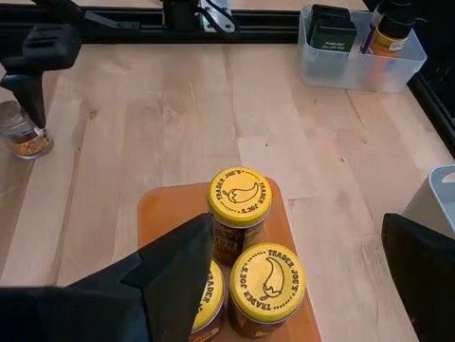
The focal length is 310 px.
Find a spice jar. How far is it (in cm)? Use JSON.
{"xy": [27, 139], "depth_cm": 33.0}
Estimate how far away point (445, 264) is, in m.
0.07
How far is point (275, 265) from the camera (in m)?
0.20
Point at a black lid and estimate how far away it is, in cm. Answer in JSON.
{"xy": [397, 22], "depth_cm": 41.0}
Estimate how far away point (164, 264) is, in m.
0.07
